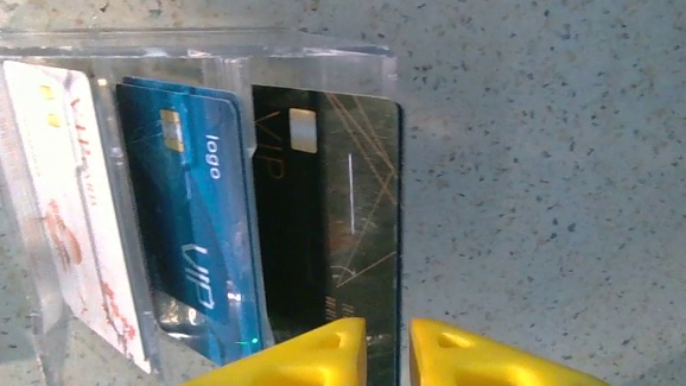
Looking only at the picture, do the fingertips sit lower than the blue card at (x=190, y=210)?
Yes.
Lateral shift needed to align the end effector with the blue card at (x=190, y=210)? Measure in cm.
From here, 5.4 centimeters to the left.
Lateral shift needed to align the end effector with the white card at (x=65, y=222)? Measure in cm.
From here, 9.6 centimeters to the left.
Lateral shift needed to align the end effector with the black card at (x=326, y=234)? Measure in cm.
From here, 1.6 centimeters to the left.
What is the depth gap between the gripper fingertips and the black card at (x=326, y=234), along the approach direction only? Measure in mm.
36 millimeters ahead.
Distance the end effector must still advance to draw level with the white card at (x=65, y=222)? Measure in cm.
That'd be 4.7 centimeters.
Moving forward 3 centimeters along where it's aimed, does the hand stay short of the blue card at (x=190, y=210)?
Yes.
